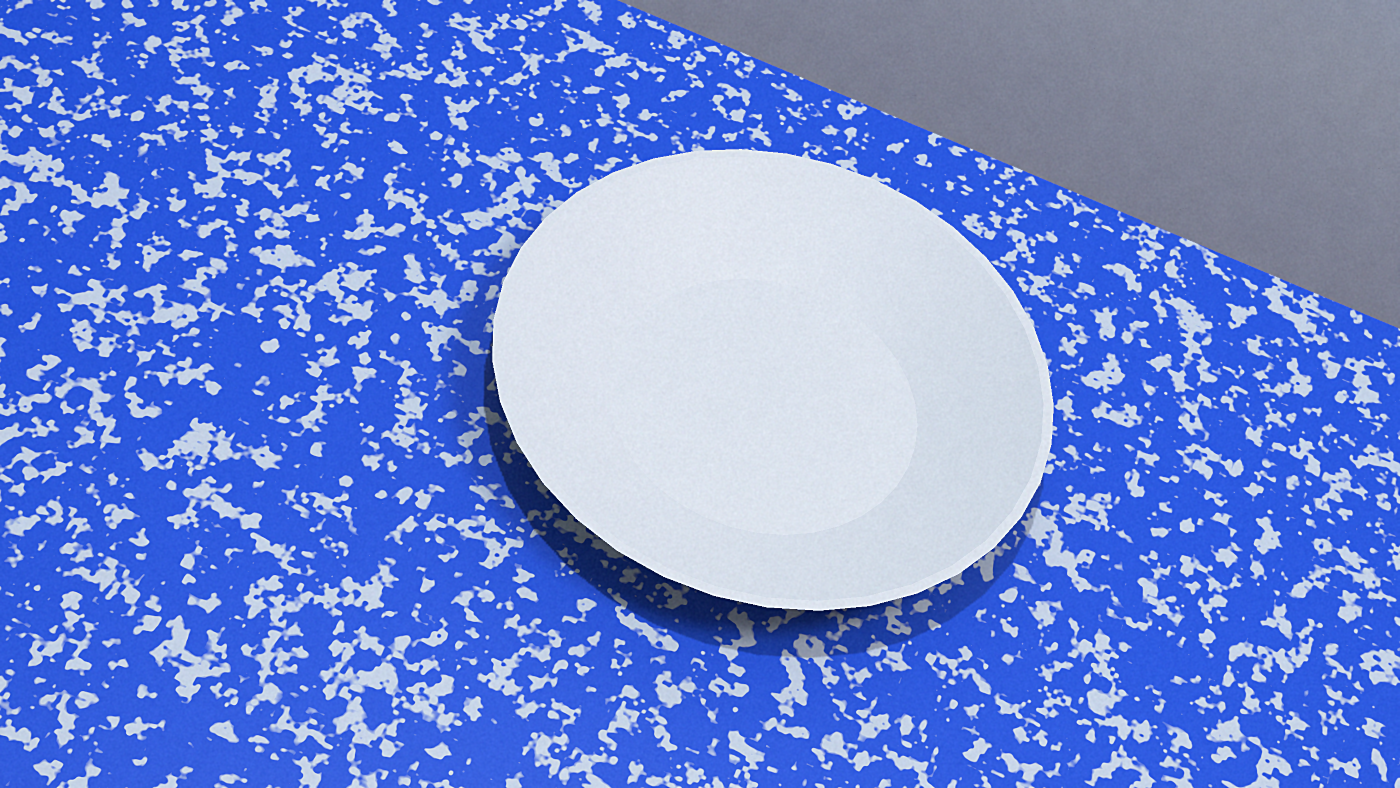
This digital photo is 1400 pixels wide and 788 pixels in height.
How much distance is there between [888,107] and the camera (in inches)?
36.70

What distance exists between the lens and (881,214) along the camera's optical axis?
69.1 centimetres

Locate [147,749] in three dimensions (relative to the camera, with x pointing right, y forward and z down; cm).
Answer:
(-13.7, 56.8, 8.8)

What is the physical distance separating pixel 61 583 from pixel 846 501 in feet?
0.703

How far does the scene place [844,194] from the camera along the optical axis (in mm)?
693

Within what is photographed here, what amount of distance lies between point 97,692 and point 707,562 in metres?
0.160

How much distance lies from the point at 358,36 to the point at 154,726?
0.250m

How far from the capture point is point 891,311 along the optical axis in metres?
0.684

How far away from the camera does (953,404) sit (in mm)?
666

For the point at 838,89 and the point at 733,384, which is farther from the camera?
the point at 838,89

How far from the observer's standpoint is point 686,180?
685 millimetres

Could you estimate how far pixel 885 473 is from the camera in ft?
2.143

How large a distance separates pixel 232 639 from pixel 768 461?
158 millimetres

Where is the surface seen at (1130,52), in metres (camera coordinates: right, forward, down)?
(0.163, 0.865, -0.129)

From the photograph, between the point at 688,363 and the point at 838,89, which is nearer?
the point at 688,363

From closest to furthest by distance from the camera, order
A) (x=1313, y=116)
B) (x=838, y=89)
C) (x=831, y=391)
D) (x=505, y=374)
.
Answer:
(x=505, y=374) → (x=831, y=391) → (x=1313, y=116) → (x=838, y=89)

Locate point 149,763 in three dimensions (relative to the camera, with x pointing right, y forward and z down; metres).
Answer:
(-0.136, 0.566, 0.092)

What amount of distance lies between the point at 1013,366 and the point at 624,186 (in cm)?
12.6

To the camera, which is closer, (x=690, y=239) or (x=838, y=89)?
(x=690, y=239)

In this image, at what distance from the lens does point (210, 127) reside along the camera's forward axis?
2.265 ft

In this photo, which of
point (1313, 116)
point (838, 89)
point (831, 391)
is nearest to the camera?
point (831, 391)

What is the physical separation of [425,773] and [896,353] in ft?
0.643

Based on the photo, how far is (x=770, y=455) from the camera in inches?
25.58
